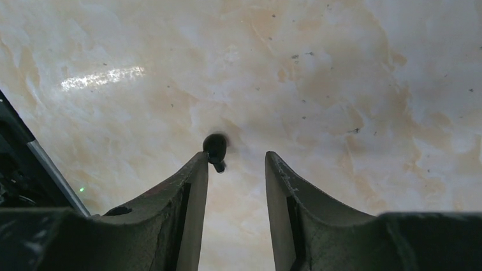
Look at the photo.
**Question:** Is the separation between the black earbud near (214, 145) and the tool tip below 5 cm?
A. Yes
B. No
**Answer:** A

